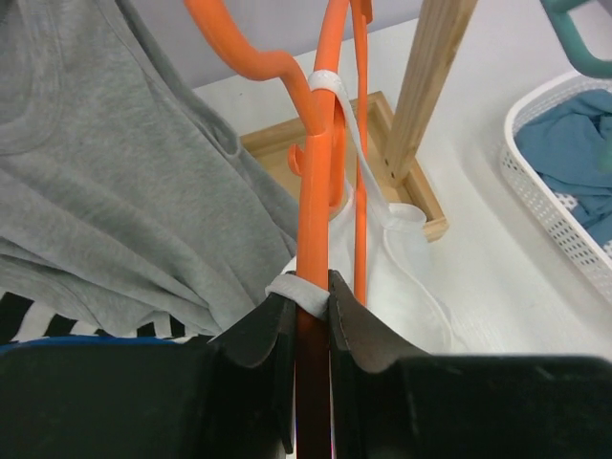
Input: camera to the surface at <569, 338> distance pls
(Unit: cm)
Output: 48.1 cm.
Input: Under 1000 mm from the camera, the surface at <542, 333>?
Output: Yes.
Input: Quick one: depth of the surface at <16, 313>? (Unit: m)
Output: 0.230 m.
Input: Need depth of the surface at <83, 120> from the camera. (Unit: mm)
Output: 237 mm.
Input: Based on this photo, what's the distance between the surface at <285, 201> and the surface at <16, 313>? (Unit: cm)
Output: 28.6 cm.
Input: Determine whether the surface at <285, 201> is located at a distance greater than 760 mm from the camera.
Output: No.
